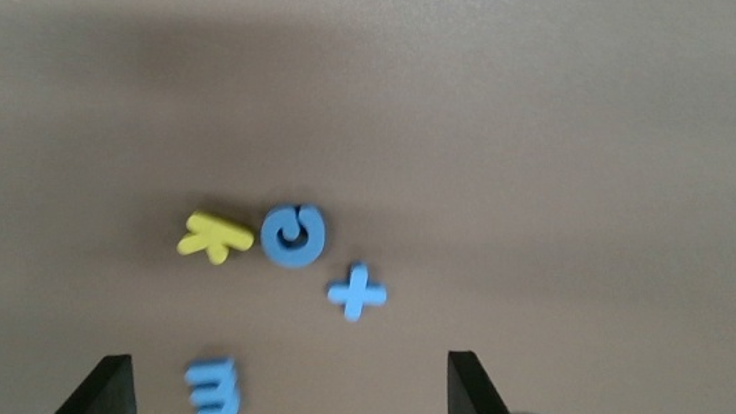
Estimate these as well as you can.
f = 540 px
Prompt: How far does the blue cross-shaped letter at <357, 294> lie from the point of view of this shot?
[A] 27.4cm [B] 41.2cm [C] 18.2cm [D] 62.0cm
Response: A

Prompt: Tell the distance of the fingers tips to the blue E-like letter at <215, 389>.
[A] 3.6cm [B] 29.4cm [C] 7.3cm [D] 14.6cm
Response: D

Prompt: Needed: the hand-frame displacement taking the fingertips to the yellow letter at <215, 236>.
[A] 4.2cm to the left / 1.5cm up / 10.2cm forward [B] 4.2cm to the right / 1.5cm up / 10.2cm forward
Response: A

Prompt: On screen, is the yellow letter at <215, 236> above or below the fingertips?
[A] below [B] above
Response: B

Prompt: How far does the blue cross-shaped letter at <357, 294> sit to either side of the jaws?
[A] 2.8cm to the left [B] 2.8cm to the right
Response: B

